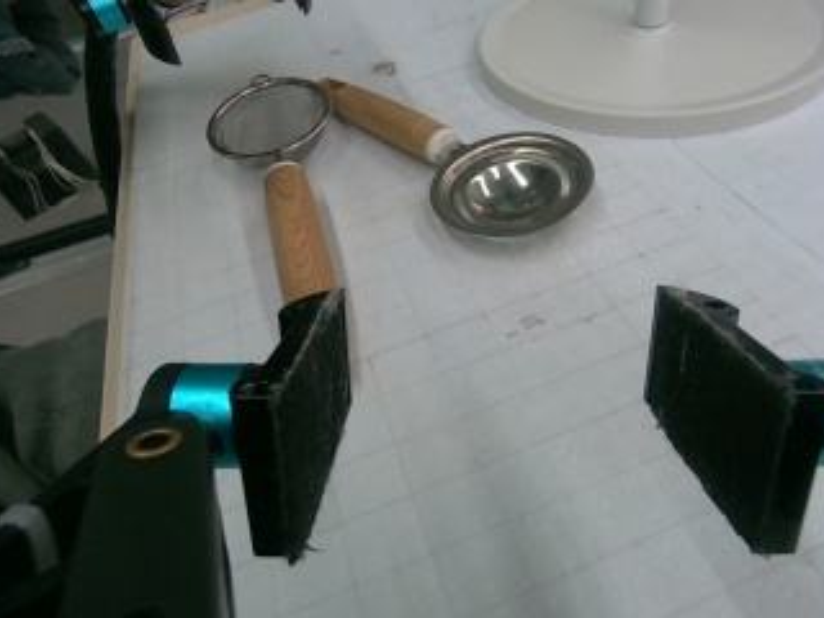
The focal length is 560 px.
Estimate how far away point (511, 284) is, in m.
0.227
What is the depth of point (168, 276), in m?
0.264
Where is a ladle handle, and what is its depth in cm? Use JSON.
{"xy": [392, 122], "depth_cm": 29.0}
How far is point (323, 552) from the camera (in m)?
0.168
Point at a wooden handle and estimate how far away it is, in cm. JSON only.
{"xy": [305, 263], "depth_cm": 22.3}
